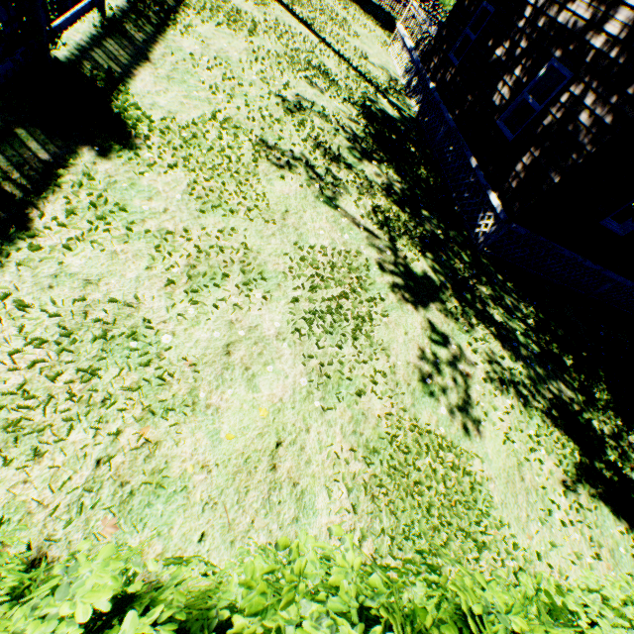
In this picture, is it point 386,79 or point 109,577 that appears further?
point 386,79

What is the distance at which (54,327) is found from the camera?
3133mm

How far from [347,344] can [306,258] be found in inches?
63.9

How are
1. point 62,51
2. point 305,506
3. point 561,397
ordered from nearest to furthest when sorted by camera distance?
1. point 305,506
2. point 62,51
3. point 561,397

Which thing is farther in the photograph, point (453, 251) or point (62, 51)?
point (453, 251)

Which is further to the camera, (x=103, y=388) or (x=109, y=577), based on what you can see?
(x=103, y=388)

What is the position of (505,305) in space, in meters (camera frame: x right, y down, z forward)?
(4.51, -0.27, 7.58)

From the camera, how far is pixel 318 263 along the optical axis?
5.27 metres

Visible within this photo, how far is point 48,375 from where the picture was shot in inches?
112

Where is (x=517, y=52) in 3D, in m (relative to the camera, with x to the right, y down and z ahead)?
(5.43, -7.17, 8.58)

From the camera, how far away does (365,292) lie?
5.52m

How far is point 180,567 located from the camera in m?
1.21

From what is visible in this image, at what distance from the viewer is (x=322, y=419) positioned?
3.89 meters

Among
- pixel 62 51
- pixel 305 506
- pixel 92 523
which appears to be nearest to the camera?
pixel 92 523

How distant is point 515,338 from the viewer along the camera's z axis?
6984 millimetres

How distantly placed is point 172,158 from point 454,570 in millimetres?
6885

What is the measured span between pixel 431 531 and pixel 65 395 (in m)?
4.12

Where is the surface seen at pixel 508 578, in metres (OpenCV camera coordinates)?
(2.35, 3.20, 3.88)

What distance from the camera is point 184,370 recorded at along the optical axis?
137 inches

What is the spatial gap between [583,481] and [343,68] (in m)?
13.9

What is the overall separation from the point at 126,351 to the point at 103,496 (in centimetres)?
134

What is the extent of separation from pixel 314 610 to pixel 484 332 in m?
6.42

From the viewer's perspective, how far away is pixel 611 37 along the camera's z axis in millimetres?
6418
